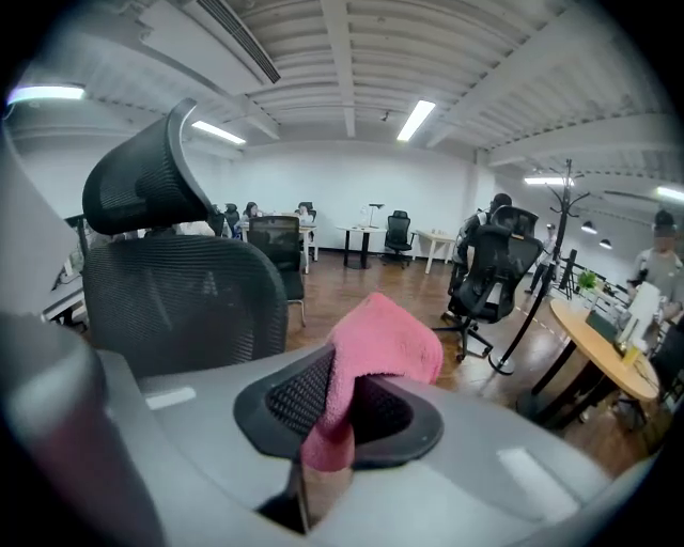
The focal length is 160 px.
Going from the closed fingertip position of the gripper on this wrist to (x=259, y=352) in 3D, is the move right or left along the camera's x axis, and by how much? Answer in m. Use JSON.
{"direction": "left", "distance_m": 0.066}

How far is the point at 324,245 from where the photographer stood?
368.0cm

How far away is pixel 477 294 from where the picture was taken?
1.018 m

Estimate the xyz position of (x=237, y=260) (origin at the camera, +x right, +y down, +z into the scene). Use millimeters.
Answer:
(-95, -8, 130)

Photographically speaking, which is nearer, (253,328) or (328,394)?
(328,394)

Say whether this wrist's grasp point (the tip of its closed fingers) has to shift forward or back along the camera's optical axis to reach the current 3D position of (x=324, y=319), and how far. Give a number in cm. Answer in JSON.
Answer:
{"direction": "forward", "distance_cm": 151.5}

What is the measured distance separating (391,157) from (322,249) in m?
2.561

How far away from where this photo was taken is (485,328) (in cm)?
139.4

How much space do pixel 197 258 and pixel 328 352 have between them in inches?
6.34

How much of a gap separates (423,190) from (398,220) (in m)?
0.892

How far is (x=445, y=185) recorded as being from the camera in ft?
9.766

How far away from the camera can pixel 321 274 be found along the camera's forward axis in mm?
2723

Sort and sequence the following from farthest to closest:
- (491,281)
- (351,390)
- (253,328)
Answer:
(491,281)
(253,328)
(351,390)

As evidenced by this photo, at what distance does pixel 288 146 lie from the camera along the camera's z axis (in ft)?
9.916

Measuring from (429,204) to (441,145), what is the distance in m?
1.395

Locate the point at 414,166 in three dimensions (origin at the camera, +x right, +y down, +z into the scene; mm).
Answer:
(1535, -2212, 2940)

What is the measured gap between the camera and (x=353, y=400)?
88 millimetres

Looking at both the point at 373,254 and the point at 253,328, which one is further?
the point at 373,254

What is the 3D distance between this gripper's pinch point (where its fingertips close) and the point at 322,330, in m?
1.478

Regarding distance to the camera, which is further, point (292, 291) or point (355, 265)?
point (355, 265)

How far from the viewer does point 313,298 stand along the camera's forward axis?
2003 millimetres

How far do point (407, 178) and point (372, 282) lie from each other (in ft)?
7.846

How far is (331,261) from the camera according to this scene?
3366mm

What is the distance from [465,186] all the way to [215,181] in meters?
6.004

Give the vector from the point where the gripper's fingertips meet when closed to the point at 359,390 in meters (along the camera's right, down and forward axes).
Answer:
(0.018, 0.025, -0.018)

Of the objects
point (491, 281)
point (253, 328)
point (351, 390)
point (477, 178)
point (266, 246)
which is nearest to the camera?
point (351, 390)

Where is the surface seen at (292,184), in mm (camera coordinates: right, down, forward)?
(-1130, -1914, 3294)
